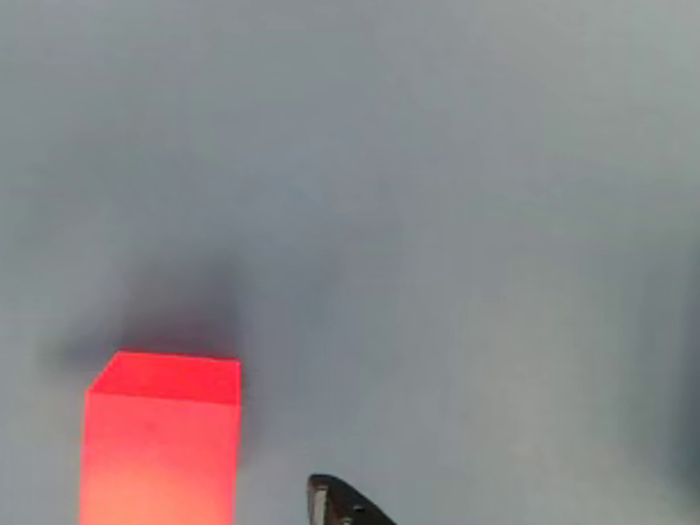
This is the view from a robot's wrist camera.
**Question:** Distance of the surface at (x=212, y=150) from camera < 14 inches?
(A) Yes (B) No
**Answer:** (A) Yes

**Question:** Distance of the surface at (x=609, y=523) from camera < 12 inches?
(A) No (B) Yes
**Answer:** (B) Yes

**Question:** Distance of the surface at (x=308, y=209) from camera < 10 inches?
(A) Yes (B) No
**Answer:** (A) Yes

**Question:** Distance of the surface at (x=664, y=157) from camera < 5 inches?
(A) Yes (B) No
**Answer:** (B) No

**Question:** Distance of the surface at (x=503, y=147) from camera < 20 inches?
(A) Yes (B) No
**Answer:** (A) Yes

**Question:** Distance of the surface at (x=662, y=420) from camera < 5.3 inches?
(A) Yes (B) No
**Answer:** (B) No

